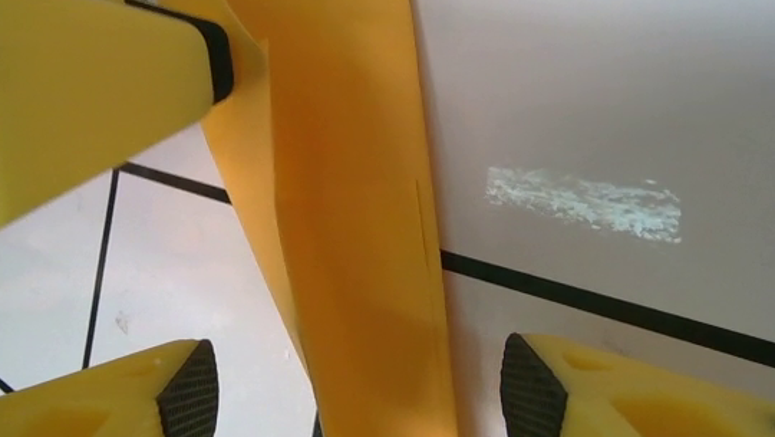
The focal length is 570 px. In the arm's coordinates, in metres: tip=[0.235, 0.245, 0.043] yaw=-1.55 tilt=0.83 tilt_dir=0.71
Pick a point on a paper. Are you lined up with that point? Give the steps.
Paper: at (316, 137)
Going straight down, the gripper lands at: (448, 336)
Error right in the image: about -0.032 m
Error up in the image: about 0.047 m
Image right, in the arm's axes = (cos(yaw), sin(yaw)) = (cos(-1.55), sin(-1.55)) = (0.021, -1.000)
Image up, in the arm's axes = (-sin(yaw), cos(yaw)) = (1.000, 0.021)
Move = error right * image right + error up * image up = -0.032 * (0.021, -1.000) + 0.047 * (1.000, 0.021) = (0.046, 0.033) m
Goal = tip + move = (0.235, 0.245) + (0.046, 0.033) = (0.281, 0.278) m
Length of the move = sqrt(0.046^2 + 0.033^2) = 0.057 m
Lined up (within 0.02 m)? 0.057 >= 0.02, so no
